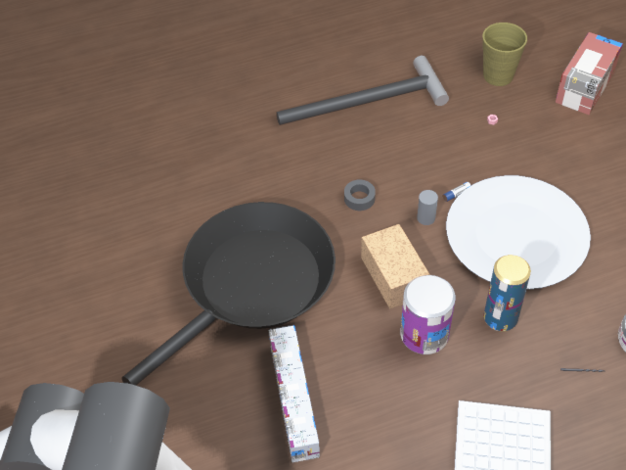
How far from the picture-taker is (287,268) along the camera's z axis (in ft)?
5.150

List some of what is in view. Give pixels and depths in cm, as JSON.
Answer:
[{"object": "can", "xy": [426, 314], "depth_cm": 138.7}]

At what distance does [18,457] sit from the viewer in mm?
1058

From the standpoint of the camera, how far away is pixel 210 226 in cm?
158.4

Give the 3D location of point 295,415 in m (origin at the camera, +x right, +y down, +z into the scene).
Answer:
(-0.024, 0.252, 1.363)

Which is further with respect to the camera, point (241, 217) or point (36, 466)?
point (241, 217)

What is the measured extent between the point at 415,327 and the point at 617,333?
12.70 inches

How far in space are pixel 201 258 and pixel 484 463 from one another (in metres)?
0.547

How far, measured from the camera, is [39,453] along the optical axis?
3.443 ft

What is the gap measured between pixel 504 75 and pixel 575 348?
560 mm

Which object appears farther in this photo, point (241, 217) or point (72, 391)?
point (241, 217)

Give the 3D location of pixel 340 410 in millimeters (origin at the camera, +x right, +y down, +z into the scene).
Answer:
(40, 255, 1420)

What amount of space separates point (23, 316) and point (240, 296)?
1.115 feet

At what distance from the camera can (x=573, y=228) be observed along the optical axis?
1.595 metres

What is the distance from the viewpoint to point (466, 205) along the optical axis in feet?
5.344

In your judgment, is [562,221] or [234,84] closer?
[562,221]

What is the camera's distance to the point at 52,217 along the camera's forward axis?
165.0 cm

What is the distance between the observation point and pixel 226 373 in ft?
4.795
